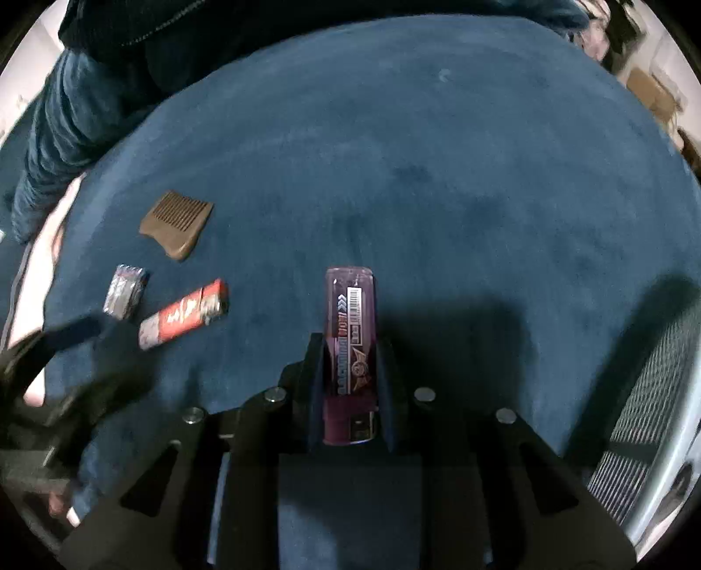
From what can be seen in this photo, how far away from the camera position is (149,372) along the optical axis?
149 mm

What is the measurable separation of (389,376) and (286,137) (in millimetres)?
203

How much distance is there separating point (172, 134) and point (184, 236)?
22.7 centimetres

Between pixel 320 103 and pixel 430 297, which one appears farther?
pixel 320 103

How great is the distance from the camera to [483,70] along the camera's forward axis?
0.193m

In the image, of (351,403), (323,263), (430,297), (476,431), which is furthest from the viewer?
(323,263)

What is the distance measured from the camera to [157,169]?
0.251 metres

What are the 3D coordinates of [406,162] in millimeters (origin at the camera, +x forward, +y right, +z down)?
(160, 39, -77)

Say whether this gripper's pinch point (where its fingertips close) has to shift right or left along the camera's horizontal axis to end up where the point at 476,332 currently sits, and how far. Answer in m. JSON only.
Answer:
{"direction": "right", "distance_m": 0.059}

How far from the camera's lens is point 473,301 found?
119 mm

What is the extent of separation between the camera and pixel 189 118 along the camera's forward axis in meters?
0.282

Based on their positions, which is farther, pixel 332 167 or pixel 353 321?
pixel 332 167

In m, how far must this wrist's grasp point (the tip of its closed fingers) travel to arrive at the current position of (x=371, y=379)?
0.028

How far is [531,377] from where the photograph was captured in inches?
3.86

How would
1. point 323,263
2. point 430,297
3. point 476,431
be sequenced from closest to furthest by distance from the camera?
point 476,431, point 430,297, point 323,263

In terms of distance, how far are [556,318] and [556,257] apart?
3.5 cm

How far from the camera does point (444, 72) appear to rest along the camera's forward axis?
0.656 feet

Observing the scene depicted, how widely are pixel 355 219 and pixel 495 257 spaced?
0.081 metres

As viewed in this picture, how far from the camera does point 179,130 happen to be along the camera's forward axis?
0.275m

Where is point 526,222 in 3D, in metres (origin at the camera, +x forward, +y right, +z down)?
(0.125, 0.102, -0.033)

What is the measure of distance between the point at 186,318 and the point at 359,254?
11.5cm

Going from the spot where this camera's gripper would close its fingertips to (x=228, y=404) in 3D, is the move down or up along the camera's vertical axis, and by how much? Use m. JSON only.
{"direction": "down", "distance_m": 0.033}

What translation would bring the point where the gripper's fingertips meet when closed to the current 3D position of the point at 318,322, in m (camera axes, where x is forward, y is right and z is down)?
(0.005, -0.015, -0.015)

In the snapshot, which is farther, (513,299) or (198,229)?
(198,229)

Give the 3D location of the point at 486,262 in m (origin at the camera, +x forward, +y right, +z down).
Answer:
(0.124, 0.071, -0.009)

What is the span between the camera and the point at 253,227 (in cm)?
17.1

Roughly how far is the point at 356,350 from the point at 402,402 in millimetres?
40
